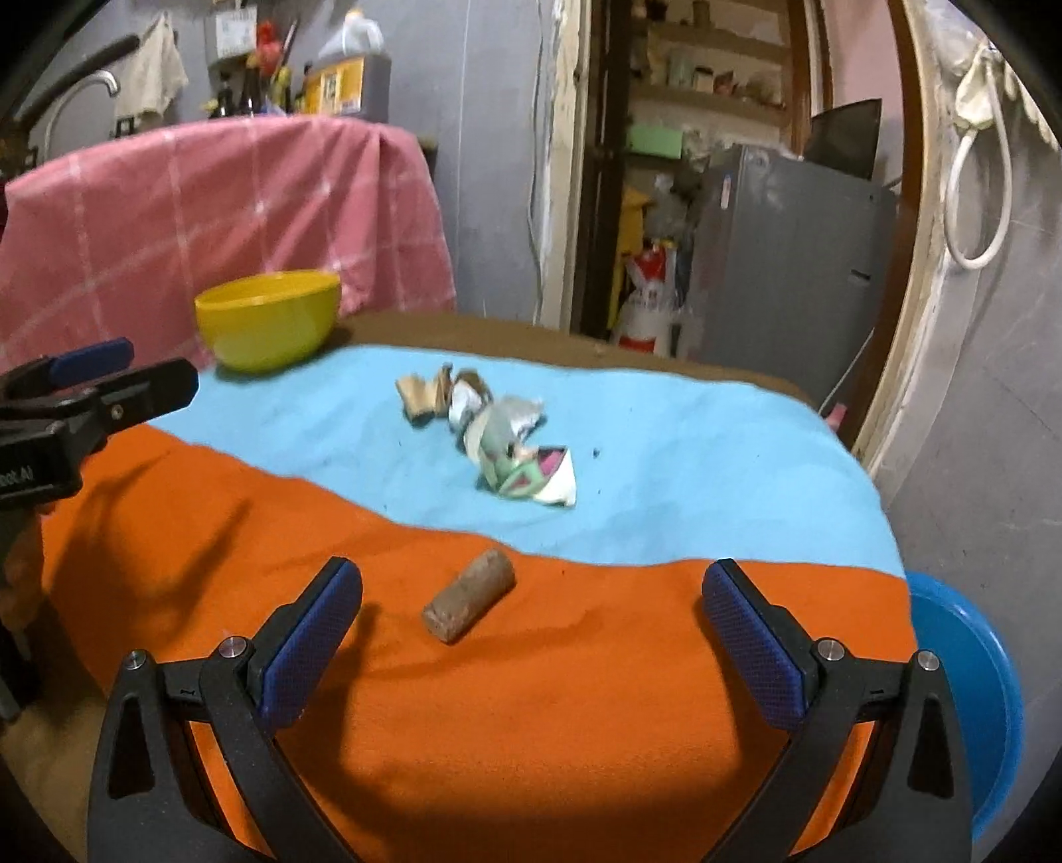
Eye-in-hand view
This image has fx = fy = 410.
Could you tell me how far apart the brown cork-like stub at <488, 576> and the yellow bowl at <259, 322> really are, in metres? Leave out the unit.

0.258

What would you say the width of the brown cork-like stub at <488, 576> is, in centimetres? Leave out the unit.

1.5

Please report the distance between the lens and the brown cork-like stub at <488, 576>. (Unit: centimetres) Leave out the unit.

13.2

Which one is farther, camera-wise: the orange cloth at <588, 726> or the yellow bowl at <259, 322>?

yellow bowl

